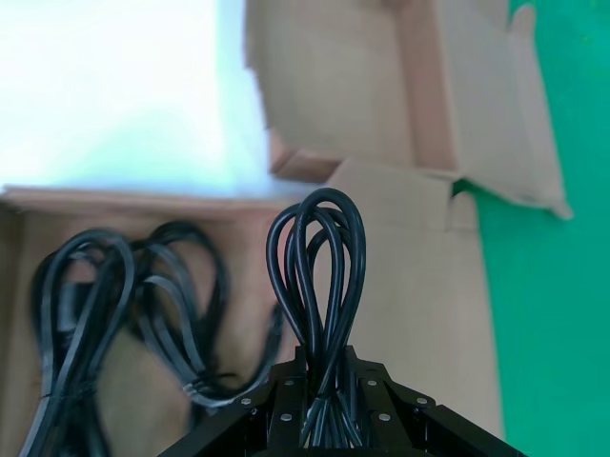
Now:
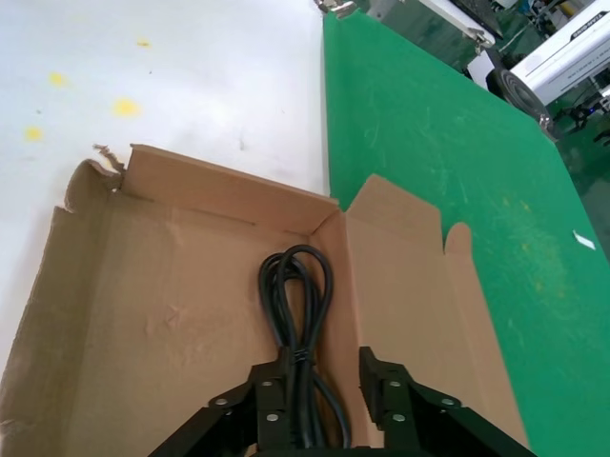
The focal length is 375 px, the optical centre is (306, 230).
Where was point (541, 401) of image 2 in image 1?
[576, 153]
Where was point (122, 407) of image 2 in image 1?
[294, 96]
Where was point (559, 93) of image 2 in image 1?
out of view
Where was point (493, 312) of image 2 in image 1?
[545, 85]
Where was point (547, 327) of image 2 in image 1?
[592, 106]
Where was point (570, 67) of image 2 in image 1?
out of view
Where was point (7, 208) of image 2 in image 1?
out of view
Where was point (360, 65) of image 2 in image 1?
out of view
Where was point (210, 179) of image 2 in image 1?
out of view
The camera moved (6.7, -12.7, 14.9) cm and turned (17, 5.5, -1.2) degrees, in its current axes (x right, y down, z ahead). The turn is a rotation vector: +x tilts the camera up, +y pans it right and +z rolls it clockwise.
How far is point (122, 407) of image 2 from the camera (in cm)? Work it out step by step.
Same point in image 1: (294, 96)
Lens distortion: small
Without the rotation = (294, 96) rotated by (-17, -5.5, 1.2) degrees = (261, 212)
Disparity in y = 212 - 407 = -195 px
Pixels from centre = 212 - 230 = -18 px
Depth = (focal length * move down - pixels from centre * move ahead) / disparity = (375 * (-12.7) - (-18) * 14.9) / (-195) = (-4762.5 - (-268.2)) / (-195) = -4494.3 / (-195) = 23.0 cm
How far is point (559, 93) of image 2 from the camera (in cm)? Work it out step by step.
Same point in image 1: out of view, so can't triangulate
Depth by eye ~ 212.7 cm
